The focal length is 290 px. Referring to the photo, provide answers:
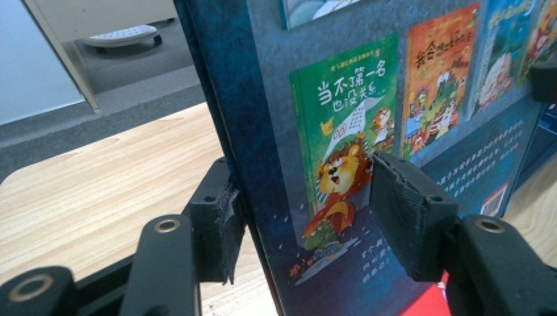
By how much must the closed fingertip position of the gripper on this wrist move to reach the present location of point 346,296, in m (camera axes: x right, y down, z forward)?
(0.024, 0.061, 0.028)

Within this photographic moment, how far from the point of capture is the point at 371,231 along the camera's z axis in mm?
125

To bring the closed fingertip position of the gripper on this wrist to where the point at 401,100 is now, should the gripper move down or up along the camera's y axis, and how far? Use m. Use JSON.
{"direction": "up", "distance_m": 0.027}

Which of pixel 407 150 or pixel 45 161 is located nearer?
pixel 407 150

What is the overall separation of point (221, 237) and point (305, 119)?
1.52 inches

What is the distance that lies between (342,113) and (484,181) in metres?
0.162

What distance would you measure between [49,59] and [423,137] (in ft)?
4.725

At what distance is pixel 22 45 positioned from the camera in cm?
104.5

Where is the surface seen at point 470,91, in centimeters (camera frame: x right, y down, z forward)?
(9.0, -3.1, 13.2)

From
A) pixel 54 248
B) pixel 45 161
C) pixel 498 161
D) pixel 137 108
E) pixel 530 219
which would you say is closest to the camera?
pixel 498 161

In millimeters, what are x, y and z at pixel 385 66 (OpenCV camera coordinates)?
(33, -28, 88)

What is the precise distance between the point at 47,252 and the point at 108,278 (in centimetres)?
28.4

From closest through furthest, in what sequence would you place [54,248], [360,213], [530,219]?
[360,213] → [54,248] → [530,219]

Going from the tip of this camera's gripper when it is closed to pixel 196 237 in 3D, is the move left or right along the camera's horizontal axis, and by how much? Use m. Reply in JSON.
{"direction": "left", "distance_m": 0.030}

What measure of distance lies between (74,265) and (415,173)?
30.6 centimetres

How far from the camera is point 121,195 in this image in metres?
0.313

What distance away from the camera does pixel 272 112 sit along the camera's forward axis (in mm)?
74

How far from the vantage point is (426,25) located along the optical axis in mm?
90

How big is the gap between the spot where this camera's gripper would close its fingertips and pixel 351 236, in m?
0.031

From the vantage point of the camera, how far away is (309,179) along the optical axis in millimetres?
88

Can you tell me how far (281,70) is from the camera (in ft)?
0.232

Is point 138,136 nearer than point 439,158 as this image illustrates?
No

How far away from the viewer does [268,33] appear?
6.6cm

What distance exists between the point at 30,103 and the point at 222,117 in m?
1.516

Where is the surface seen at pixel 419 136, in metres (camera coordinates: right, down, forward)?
(0.058, -0.009, 0.117)

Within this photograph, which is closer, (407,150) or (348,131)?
(348,131)

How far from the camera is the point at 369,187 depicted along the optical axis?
0.107 m
